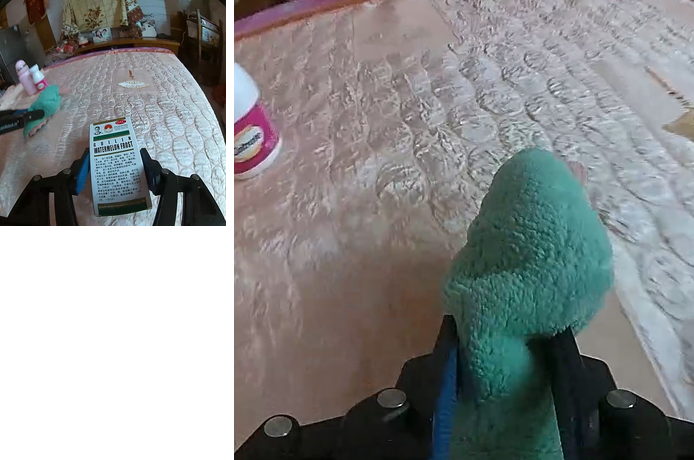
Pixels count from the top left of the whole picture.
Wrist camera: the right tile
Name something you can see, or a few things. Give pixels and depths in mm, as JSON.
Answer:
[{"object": "green fleece cloth", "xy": [528, 280], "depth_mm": 105}, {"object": "pink label", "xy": [244, 141], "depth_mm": 213}, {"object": "quilted bed", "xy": [362, 181], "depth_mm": 220}]

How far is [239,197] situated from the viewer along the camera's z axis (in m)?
0.225

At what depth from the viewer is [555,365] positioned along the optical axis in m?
0.090

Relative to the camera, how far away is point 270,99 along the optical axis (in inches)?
11.51

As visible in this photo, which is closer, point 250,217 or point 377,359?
point 377,359

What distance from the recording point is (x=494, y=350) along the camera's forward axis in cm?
9.8

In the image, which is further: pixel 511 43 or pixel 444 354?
pixel 511 43

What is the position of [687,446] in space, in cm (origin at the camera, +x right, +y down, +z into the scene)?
(4.6, 4.6, 6.0)

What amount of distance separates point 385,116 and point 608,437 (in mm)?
243

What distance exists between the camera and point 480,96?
261mm

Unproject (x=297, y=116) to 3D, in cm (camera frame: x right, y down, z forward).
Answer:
(-13.3, -8.9, 27.0)

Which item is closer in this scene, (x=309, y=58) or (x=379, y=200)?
(x=379, y=200)

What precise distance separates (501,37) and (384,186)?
19.8 cm

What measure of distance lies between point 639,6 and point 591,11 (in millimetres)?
79

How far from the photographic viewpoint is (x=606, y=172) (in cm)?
21.0

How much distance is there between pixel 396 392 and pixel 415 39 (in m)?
0.329

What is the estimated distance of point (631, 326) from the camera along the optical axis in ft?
0.509

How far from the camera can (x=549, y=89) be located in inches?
10.35
